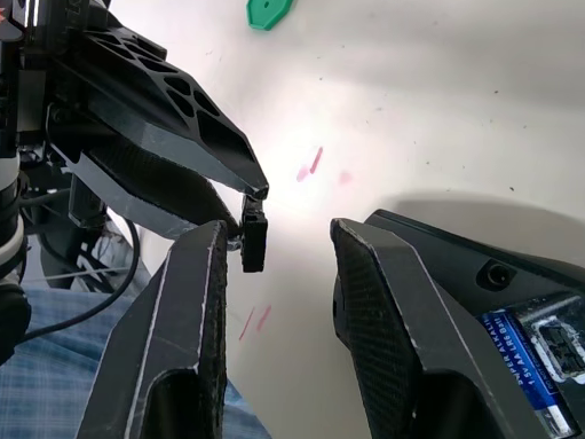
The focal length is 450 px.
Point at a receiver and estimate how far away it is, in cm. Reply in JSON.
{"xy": [251, 243], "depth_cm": 10.4}
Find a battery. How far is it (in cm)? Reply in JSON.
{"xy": [522, 361], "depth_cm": 12.7}
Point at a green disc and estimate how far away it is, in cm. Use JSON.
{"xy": [270, 7], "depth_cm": 28.8}
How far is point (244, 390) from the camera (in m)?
0.246
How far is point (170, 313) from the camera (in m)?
0.066
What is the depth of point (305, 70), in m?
0.258
